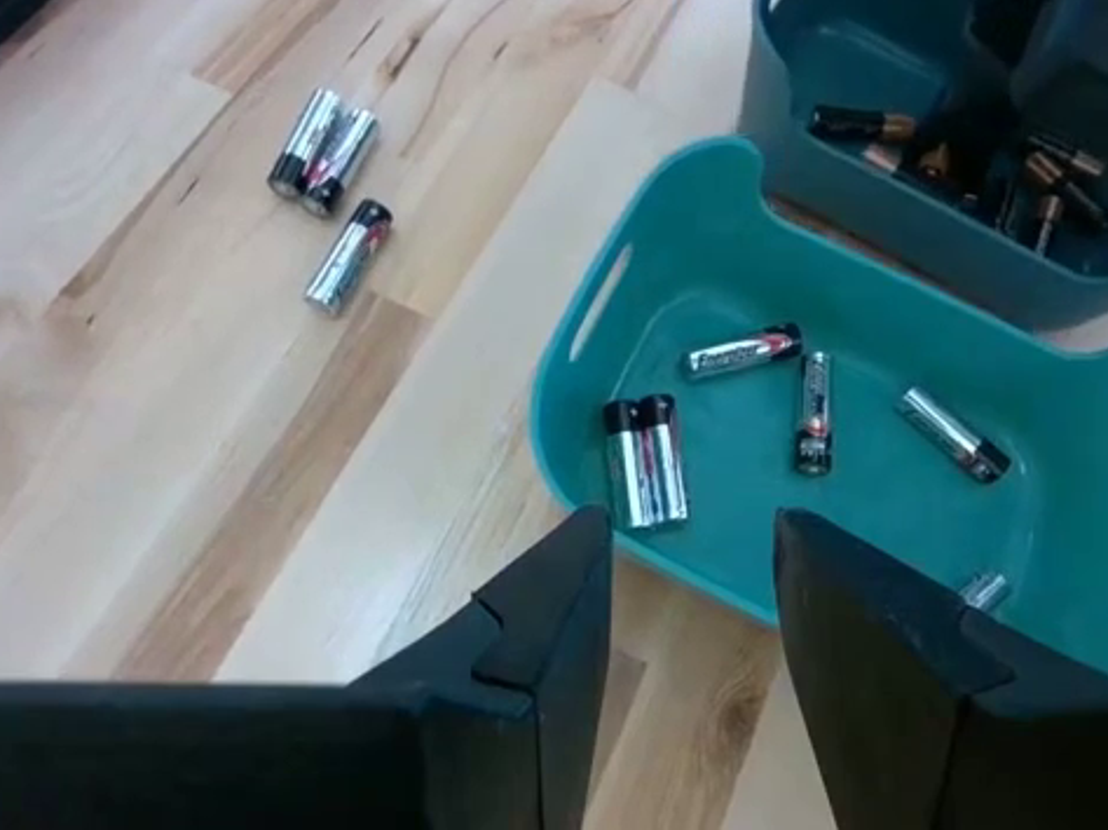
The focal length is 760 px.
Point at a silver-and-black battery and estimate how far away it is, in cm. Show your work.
Location: (368, 228)
Edges: (319, 306), (382, 207)
Size in the image = √((382 - 319)² + (306 - 207)²) = 117 px
Real size ≈ 4.8 cm
Depth = focal length × real size / size in the image = 760 × 4.8 / 117 = 31.2 cm
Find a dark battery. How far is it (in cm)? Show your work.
Location: (816, 432)
Edges: (812, 352), (812, 474)
Size in the image = 474 - 352 = 122 px
Real size ≈ 5.0 cm
Depth = focal length × real size / size in the image = 760 × 5.0 / 122 = 31.1 cm
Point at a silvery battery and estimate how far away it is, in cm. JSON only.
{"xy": [347, 148], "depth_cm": 31.4}
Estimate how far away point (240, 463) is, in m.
0.28
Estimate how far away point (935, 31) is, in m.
0.37
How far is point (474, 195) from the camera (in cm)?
32.7
